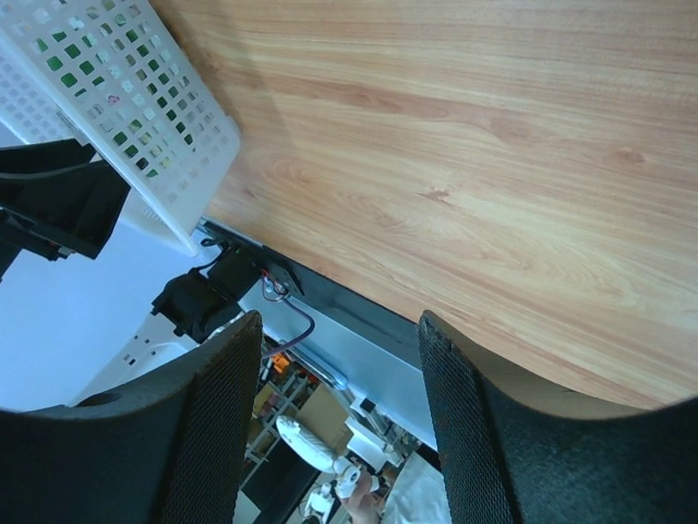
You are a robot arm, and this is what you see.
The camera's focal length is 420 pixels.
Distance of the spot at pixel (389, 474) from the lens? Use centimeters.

120.2

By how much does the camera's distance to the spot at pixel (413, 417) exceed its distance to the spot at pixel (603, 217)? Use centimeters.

60.8

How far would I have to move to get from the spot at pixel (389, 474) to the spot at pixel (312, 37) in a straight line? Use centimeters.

123.0

